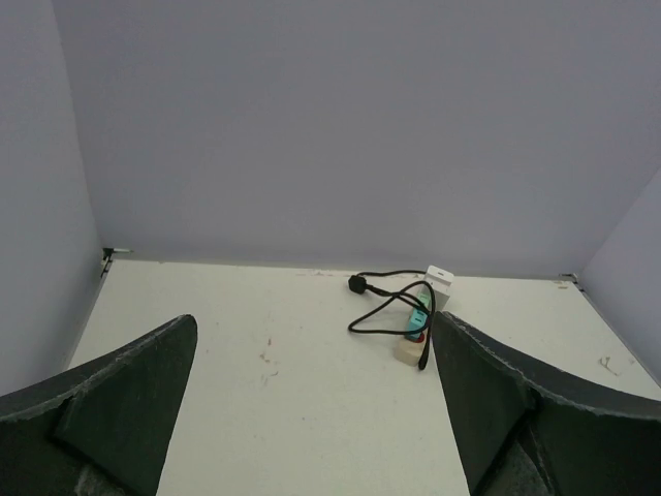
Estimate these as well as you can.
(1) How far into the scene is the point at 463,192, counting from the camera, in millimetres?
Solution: 865
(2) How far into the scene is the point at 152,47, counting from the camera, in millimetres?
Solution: 615
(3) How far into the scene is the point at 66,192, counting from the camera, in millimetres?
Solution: 657
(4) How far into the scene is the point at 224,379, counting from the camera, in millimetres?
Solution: 644
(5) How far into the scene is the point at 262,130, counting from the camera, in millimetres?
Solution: 721
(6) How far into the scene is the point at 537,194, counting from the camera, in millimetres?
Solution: 898
